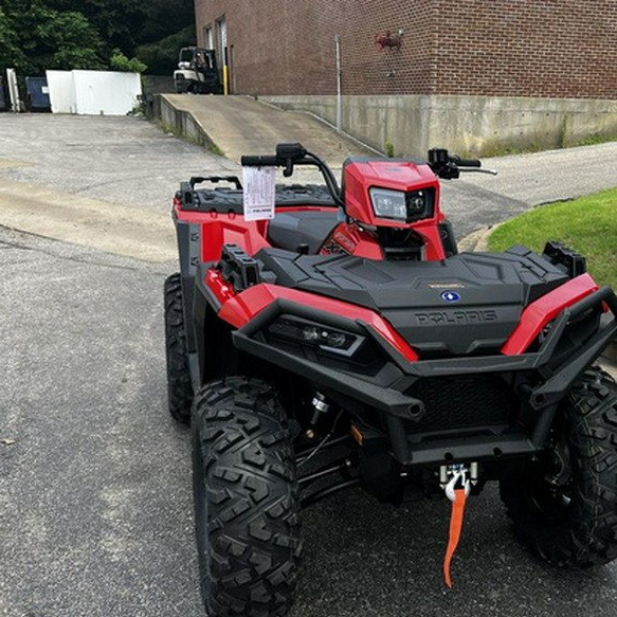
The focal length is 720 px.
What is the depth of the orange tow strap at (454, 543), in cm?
224.0
